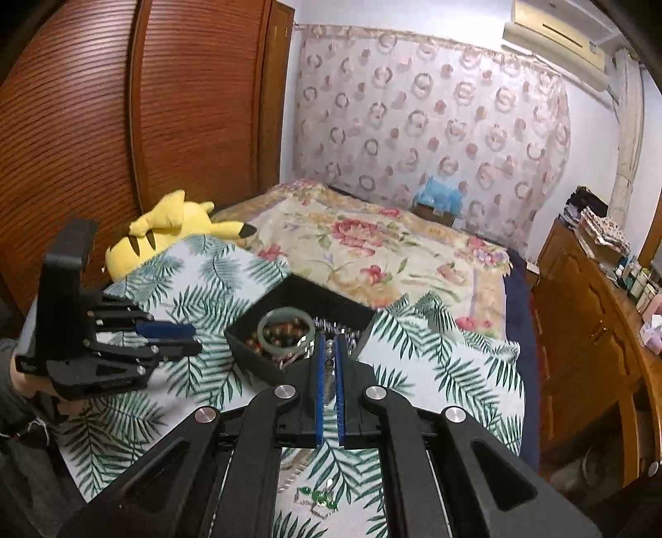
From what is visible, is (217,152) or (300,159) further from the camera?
(300,159)

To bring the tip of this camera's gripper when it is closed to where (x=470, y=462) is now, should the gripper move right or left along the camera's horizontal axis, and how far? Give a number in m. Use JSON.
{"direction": "right", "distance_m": 0.035}

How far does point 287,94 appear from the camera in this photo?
1.858 meters

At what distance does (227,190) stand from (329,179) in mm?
1192

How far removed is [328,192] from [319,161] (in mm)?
863

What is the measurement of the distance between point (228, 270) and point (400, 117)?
186.5 cm

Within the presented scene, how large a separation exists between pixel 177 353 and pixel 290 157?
7.919 ft

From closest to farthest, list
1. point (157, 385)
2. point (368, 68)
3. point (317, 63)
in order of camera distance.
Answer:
point (157, 385) < point (368, 68) < point (317, 63)

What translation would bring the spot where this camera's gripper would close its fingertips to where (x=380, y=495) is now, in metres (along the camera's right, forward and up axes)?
(0.049, 0.050, -0.175)

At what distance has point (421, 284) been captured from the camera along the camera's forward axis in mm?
905

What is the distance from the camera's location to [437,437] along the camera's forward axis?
6.4 centimetres

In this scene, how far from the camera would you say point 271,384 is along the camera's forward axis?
0.267m

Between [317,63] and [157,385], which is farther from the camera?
[317,63]

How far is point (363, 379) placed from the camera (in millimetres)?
90

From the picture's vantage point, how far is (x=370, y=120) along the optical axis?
173.3cm

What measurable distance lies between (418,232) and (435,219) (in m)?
0.585

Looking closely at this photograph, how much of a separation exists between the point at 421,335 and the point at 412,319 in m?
0.284

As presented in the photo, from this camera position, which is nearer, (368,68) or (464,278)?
(464,278)

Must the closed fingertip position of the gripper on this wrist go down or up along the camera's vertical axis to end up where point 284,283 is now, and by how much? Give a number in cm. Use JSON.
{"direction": "up", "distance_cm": 3.1}

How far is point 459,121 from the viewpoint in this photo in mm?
1439

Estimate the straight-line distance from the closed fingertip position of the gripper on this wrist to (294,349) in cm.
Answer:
16.3

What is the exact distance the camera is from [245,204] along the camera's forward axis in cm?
116.5

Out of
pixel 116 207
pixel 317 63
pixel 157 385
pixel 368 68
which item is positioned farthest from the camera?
pixel 317 63

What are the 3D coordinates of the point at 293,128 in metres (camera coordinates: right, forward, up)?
(-0.334, 2.058, 1.394)

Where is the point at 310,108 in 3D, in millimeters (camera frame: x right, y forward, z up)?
(-167, 1872, 1495)

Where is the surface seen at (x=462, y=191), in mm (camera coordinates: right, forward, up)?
(1033, 1707, 680)

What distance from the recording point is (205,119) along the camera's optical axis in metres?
0.886
